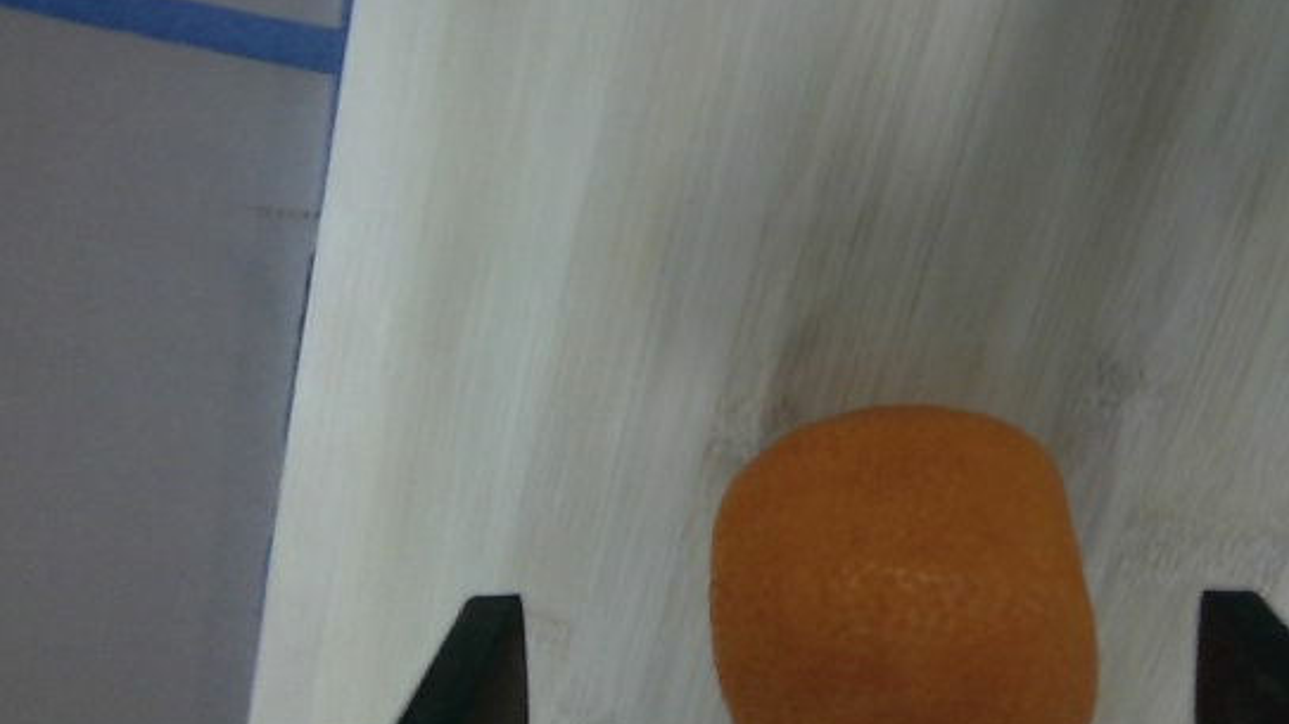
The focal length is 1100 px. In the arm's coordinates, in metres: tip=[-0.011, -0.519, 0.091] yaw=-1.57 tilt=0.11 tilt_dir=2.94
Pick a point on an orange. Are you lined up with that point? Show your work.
Orange: pixel (903, 592)
Where the gripper would land: (843, 522)
Offset right in the picture ≈ 0.009 m
Offset up in the picture ≈ -0.008 m
Picture right, in the arm's axes = (cos(yaw), sin(yaw)) = (cos(-1.57), sin(-1.57)) = (0.001, -1.000)
Picture up, in the arm's axes = (-sin(yaw), cos(yaw)) = (1.000, 0.001)
Move = offset right × picture right + offset up × picture up = 0.009 × (0.001, -1.000) + (-0.008) × (1.000, 0.001) = (-0.008, -0.009) m
Target = tip + move = (-0.011, -0.519) + (-0.008, -0.009) = (-0.019, -0.528) m
Distance to move = √((-0.008)² + (-0.009)²) = 0.012 m
Lined up (within 0.02 m)? 0.012 < 0.02, so yes
